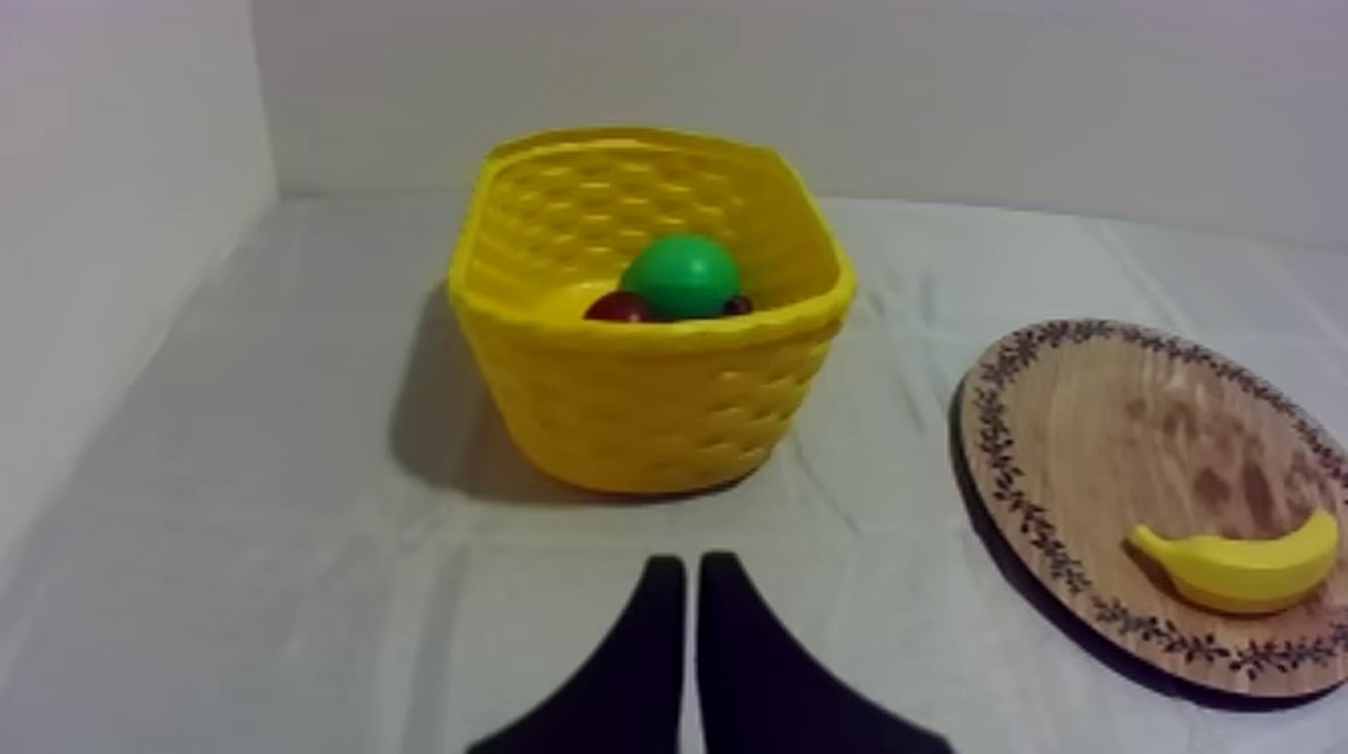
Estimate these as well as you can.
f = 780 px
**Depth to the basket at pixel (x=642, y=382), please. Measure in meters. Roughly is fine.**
0.31 meters.

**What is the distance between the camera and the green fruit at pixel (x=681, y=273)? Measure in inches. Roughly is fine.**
17 inches.

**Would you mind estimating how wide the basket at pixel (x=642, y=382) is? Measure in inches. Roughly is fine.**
7 inches.

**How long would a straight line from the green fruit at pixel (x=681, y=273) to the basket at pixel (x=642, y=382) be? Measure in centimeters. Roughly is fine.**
14 centimeters.

